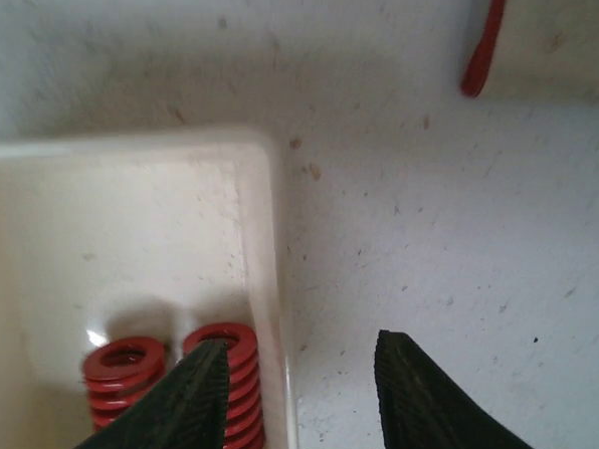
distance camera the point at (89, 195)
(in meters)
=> 0.151
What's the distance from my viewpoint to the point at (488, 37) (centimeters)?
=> 16.1
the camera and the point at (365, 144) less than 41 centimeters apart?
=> yes
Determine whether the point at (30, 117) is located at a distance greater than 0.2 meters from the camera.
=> no
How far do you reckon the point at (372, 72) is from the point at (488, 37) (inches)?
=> 2.0
